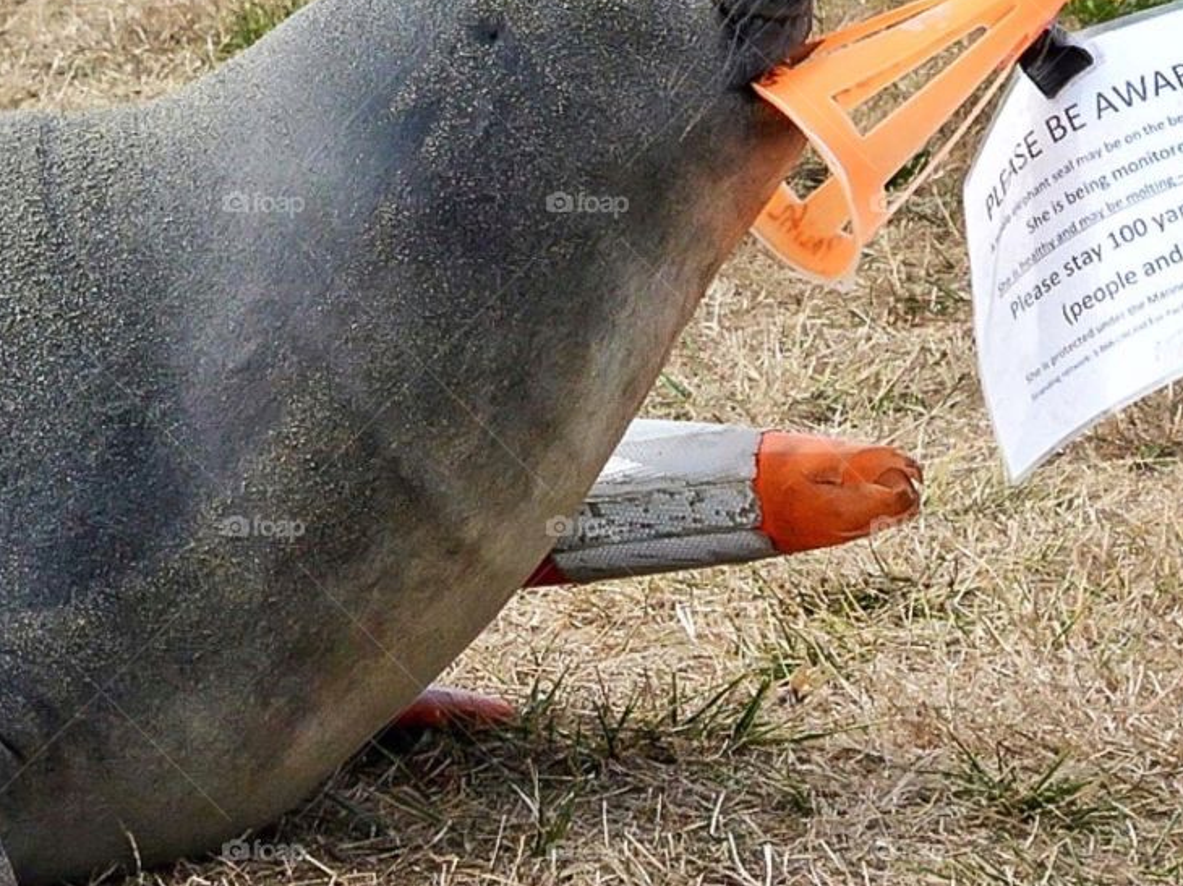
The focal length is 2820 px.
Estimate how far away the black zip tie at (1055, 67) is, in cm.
385.4
